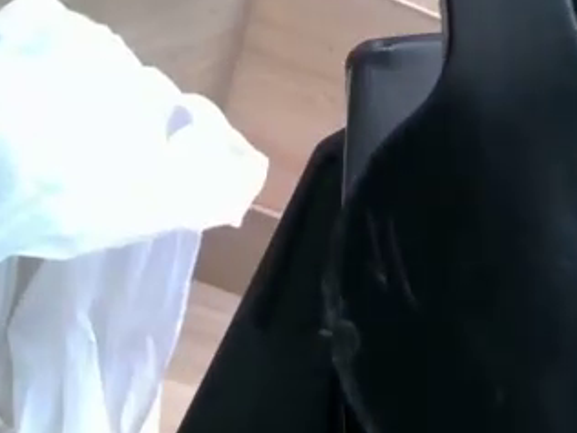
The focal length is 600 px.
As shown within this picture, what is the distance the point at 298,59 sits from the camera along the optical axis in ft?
2.44

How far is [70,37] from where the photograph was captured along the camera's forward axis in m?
0.34

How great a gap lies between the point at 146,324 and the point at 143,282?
0.134 feet

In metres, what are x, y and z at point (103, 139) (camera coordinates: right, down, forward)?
(-0.087, -0.038, 0.307)

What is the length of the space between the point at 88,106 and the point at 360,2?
0.47m

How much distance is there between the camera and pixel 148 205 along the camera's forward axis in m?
0.30

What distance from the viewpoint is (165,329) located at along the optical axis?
0.53m

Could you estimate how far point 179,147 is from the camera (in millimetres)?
319

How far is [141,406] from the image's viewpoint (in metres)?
0.52

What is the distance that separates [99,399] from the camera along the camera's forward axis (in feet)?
1.70

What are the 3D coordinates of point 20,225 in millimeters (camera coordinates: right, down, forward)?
(-111, 3, 277)

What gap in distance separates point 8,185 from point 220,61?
0.46 m

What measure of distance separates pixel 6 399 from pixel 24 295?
86 mm

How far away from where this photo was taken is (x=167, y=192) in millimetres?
307

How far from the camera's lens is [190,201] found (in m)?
0.32

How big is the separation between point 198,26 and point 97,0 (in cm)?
19.3

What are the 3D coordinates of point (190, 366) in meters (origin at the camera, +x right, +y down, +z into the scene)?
(-0.109, 0.175, 0.746)
